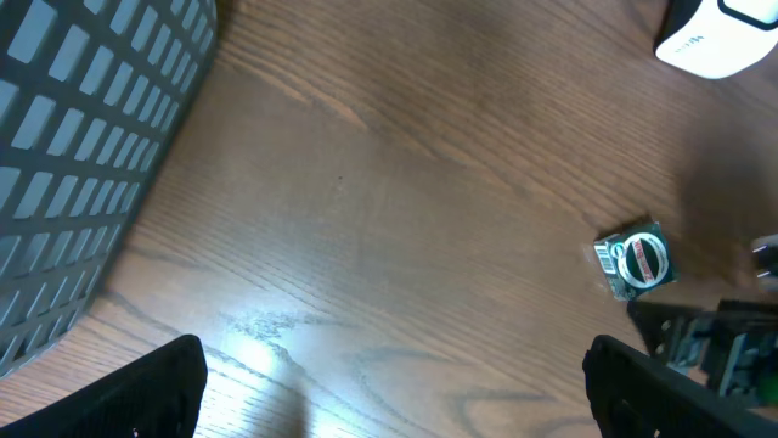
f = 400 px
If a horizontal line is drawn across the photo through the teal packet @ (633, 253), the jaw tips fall below it.
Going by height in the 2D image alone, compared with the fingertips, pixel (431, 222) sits higher.
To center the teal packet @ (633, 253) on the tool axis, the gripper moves 24.7 centimeters right and 13.4 centimeters down.
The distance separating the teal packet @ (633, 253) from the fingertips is 39.2 centimeters.
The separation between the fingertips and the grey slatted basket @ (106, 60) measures 23.0 centimeters.
